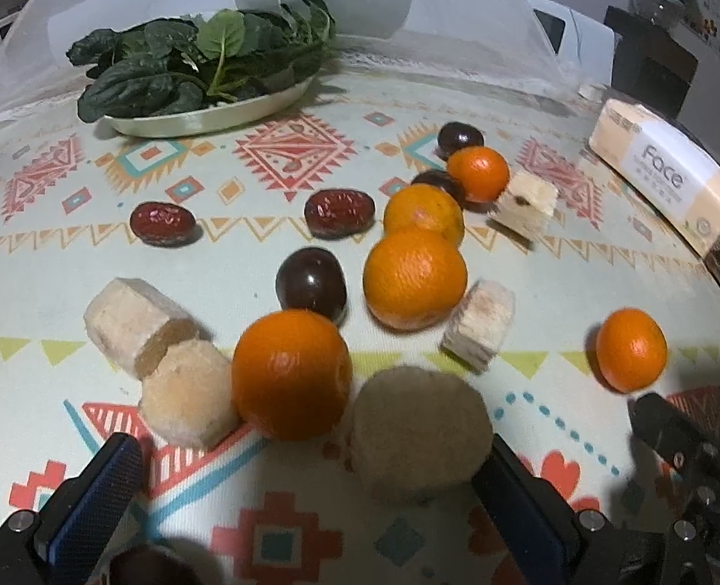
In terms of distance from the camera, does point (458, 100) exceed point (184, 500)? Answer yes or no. yes
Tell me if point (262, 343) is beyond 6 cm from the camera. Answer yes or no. yes
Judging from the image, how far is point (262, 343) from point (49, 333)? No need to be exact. 11 cm
